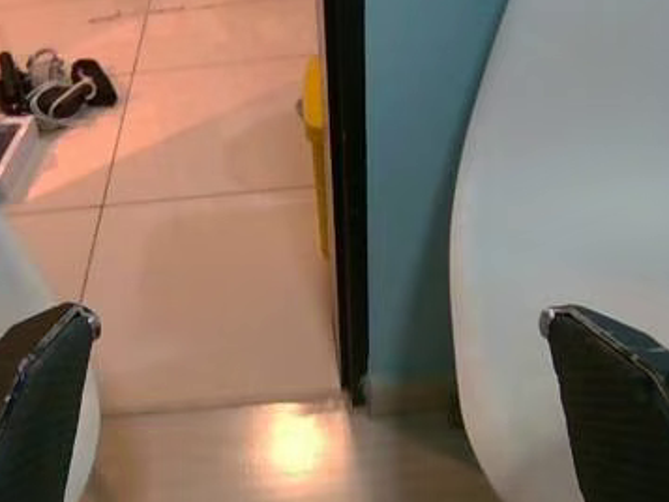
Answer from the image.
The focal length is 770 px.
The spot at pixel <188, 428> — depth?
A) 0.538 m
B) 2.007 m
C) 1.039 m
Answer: C
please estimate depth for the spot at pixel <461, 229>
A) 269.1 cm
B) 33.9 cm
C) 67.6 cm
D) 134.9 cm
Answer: C
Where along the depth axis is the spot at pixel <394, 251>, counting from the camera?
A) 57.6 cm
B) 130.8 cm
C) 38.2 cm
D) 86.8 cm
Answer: D
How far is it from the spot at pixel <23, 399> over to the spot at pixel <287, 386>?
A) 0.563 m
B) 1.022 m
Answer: B
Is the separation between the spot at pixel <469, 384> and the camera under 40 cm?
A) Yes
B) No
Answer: B
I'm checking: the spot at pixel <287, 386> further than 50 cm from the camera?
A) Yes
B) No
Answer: A
